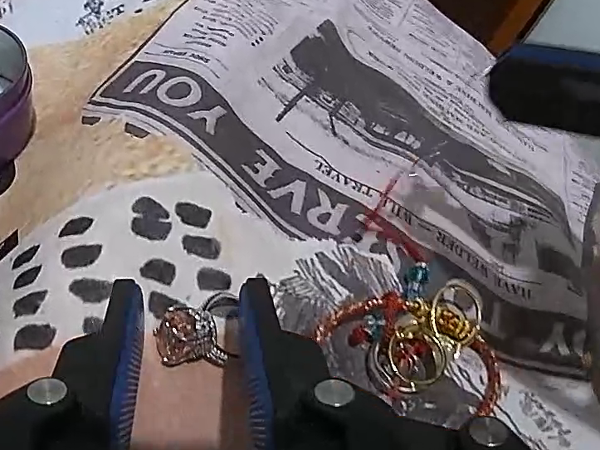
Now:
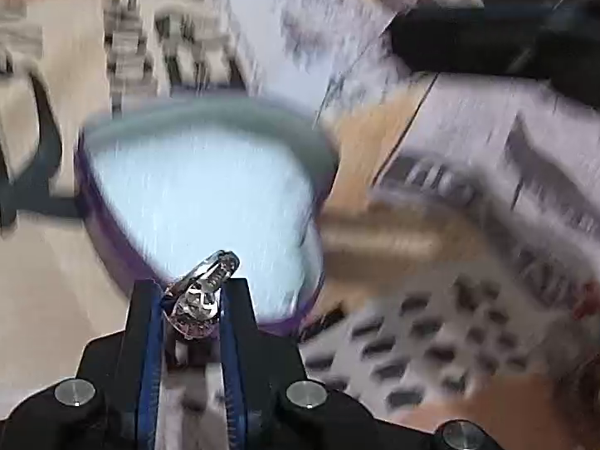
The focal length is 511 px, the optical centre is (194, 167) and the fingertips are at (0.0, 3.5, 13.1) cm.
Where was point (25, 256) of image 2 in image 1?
out of view
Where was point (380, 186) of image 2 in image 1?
[95, 100]
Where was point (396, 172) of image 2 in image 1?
[117, 84]
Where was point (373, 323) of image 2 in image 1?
[30, 251]
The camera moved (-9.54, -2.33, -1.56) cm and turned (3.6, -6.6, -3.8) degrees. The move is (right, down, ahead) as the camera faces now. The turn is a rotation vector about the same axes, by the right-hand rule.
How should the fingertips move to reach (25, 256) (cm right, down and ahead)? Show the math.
In image 1: out of view, so can't triangulate
Depth by eye ≈ 18.2 cm
Right of the camera ≈ -6.3 cm
Down from the camera ≈ 3.4 cm
Offset = (right, down, depth) − fingertips = (-6.3, 3.4, 18.2) − (0.0, 3.5, 13.1) = (-6.3, -0.1, 5.1) cm
Is that point where the fingertips would close? no
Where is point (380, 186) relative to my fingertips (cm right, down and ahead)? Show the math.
In image 1: (95, 100)
Lens distortion: small
Corrected for the turn = (95, 100) rotated by (-3.6, 6.6, 3.8) degrees = (159, 129)
Disparity in x = 159 − 380 = -221 px
Pixels from centre = 159 − 194 = -35 px
Depth = (focal length × move right − pixels from centre × move ahead) ÷ disparity = (511 × (-9.54) − (-35) × (-1.56)) ÷ (-221) = (-4874.94 − 54.6) ÷ (-221) = -4929.54 ÷ (-221) = 22.3 cm
Right of the camera ≈ 8.5 cm
Down from the camera ≈ 0.9 cm
Offset = (right, down, depth) − fingertips = (8.5, 0.9, 22.3) − (0.0, 3.5, 13.1) = (8.5, -2.6, 9.2) cm
Is that point where the fingertips would close? no
